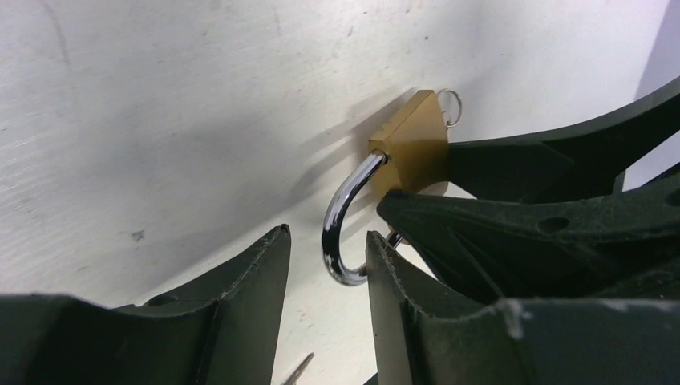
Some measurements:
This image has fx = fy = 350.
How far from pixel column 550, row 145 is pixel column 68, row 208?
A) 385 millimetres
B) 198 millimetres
B

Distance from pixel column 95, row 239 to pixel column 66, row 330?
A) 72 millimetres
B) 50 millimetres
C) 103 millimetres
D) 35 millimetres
C

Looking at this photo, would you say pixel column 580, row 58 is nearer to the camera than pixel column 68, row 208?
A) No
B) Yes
A

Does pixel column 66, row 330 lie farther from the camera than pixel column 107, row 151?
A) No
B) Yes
A

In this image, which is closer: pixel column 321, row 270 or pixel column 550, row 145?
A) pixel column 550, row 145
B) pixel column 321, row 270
A

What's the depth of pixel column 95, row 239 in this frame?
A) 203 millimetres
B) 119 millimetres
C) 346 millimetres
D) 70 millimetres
B

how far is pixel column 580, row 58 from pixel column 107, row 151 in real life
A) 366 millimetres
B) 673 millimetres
A

